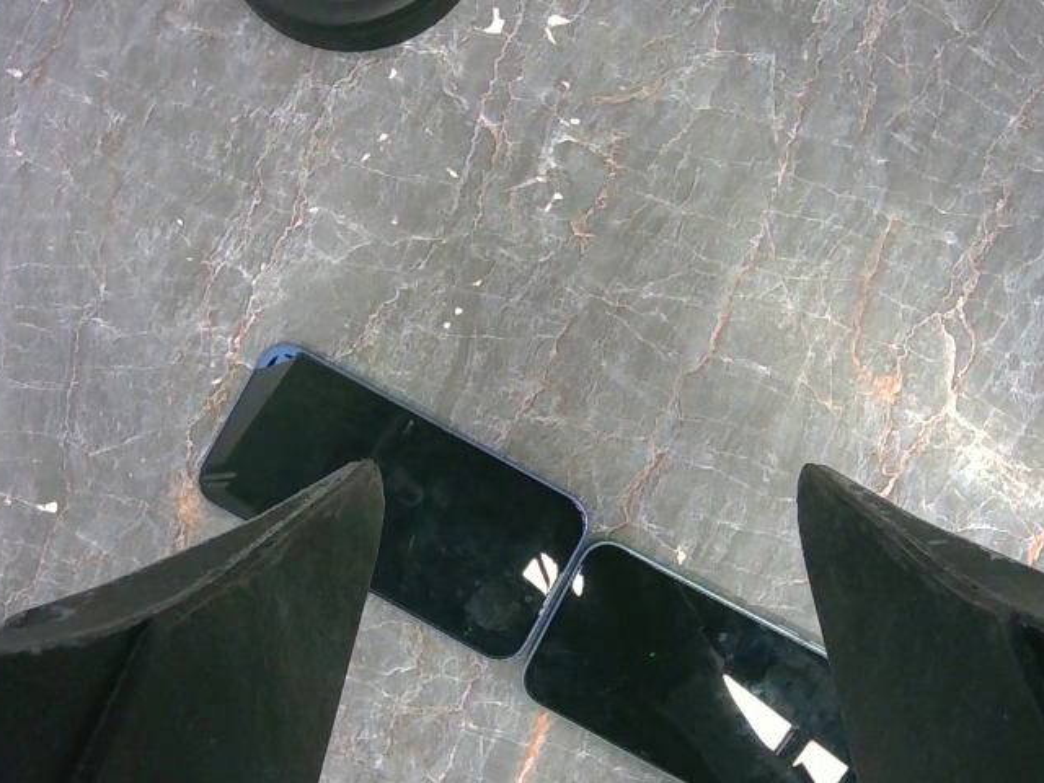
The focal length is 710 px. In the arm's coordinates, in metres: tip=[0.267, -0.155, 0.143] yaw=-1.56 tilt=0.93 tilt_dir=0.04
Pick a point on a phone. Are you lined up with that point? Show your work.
Phone: at (482, 539)
Spot straight below the gripper: (609, 456)
Gap right in the picture ≈ -0.049 m
Gap up in the picture ≈ -0.031 m
Picture right, in the arm's axes = (cos(yaw), sin(yaw)) = (cos(-1.56), sin(-1.56)) = (0.011, -1.000)
Picture up, in the arm's axes = (-sin(yaw), cos(yaw)) = (1.000, 0.011)
Move = gap right * picture right + gap up * picture up = -0.049 * (0.011, -1.000) + (-0.031) * (1.000, 0.011) = (-0.032, 0.049) m
New position = tip + move = (0.267, -0.155) + (-0.032, 0.049) = (0.235, -0.106) m
Length of the move = sqrt((-0.032)^2 + 0.049^2) = 0.059 m
Lined up (within 0.02 m)? 0.059 >= 0.02, so no
